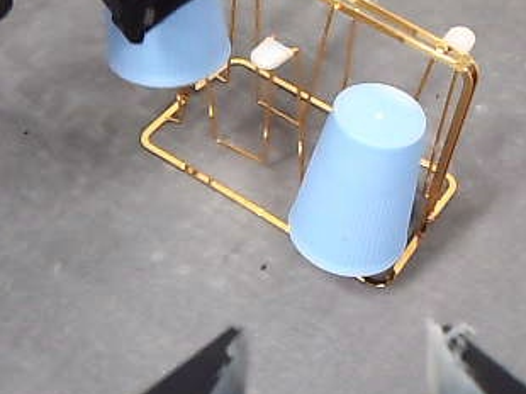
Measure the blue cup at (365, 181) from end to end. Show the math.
Physical span ~ 12.6 cm
Edge pixels: (330, 272), (401, 90)
Span in the image = sqrt((401 - 330)**2 + (272 - 90)**2) = 195 px
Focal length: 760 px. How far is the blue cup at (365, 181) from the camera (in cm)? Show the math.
Depth = focal length * physical span / span in the image = 760 * 12.6 / 195 = 49.1 cm
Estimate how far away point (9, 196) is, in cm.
54.6
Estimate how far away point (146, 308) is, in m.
0.510
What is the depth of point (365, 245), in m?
0.474
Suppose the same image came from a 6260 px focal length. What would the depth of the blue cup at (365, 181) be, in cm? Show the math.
Depth = focal length * physical span / span in the image = 6260 * 12.6 / 195 = 404.5 cm
